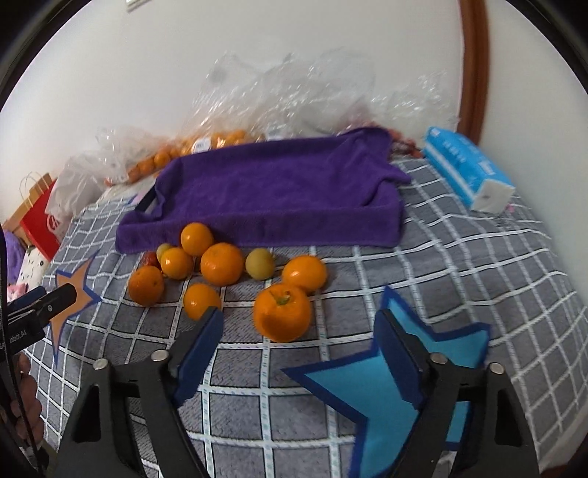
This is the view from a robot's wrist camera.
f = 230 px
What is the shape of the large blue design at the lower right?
A star

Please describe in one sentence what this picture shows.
The picture shows a black gripper in front of several orange fruits on a grey checked cloth, with a folded purple cloth and clear plastic bags behind them.

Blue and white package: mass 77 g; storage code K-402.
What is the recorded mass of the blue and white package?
77 g

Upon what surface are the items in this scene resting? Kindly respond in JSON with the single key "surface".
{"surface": "grey checked cloth"}

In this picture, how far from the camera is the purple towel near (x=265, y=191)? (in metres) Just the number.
0.295

